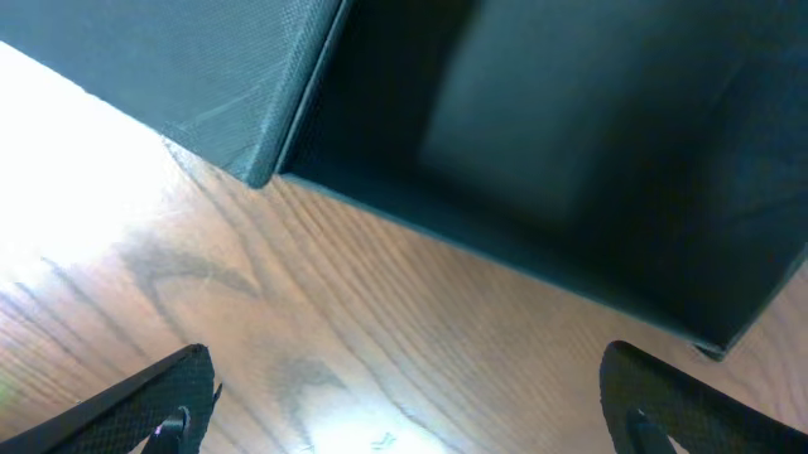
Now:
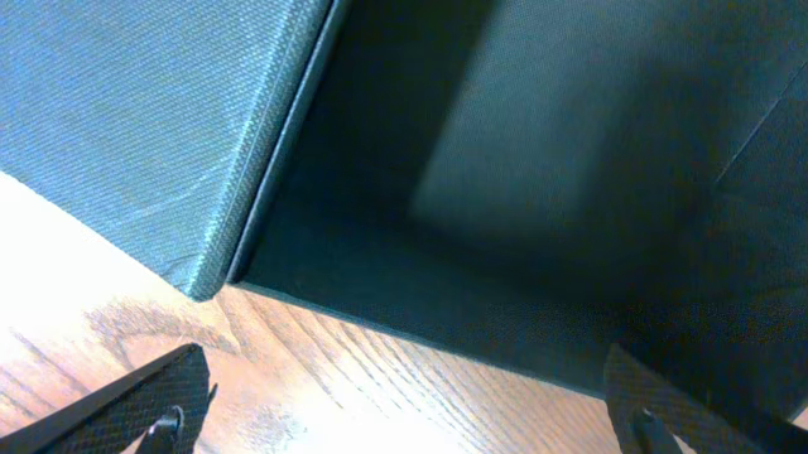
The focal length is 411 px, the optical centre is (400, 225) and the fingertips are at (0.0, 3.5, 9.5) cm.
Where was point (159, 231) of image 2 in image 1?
[222, 128]
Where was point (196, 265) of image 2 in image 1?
[253, 154]
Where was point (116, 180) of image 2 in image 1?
[187, 89]
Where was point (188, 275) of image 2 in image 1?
[246, 163]
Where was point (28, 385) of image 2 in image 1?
[76, 327]
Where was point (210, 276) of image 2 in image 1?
[263, 165]
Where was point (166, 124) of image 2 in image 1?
[231, 38]
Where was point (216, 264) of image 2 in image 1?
[268, 154]
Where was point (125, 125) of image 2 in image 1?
[197, 42]
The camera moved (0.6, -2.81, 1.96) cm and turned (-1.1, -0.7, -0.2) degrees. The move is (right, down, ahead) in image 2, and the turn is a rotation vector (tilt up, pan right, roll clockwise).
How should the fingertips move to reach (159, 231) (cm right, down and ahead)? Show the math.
In image 1: (222, 128)
Lens distortion: small
With the camera's turn undone = (222, 128) rotated by (1.1, 0.7, 0.2) degrees = (227, 120)
Disparity in y = 120 − 231 = -111 px
Pixels from centre = 120 − 225 = -105 px
Depth = (focal length × move down − pixels from centre × move ahead) ÷ disparity = (411 × (-2.81) − (-105) × 1.96) ÷ (-111) = (-1154.91 − (-205.8)) ÷ (-111) = -949.11 ÷ (-111) = 8.6 cm
Right of the camera = (x − centre x) × depth ÷ focal length = (159 − 400) × 8.6 ÷ 411 = -5.0 cm
Down from the camera = (y − centre y) × depth ÷ focal length = (231 − 225) × 8.6 ÷ 411 = 0.1 cm
Offset = (right, down, depth) − fingertips = (-5.0, 0.1, 8.6) − (0.0, 3.5, 9.5) = (-5.0, -3.4, -0.9) cm
Between the fingers? no
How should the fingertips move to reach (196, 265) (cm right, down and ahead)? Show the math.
In image 1: (253, 154)
Lens distortion: small
With the camera's turn undone = (253, 154) rotated by (1.1, 0.7, 0.2) degrees = (258, 146)
Disparity in y = 146 − 265 = -119 px
Pixels from centre = 146 − 225 = -79 px
Depth = (focal length × move down − pixels from centre × move ahead) ÷ disparity = (411 × (-2.81) − (-79) × 1.96) ÷ (-119) = (-1154.91 − (-154.84)) ÷ (-119) = -1000.07 ÷ (-119) = 8.4 cm
Right of the camera = (x − centre x) × depth ÷ focal length = (196 − 400) × 8.4 ÷ 411 = -4.2 cm
Down from the camera = (y − centre y) × depth ÷ focal length = (265 − 225) × 8.4 ÷ 411 = 0.8 cm
Offset = (right, down, depth) − fingertips = (-4.2, 0.8, 8.4) − (0.0, 3.5, 9.5) = (-4.2, -2.7, -1.1) cm
Between the fingers? no
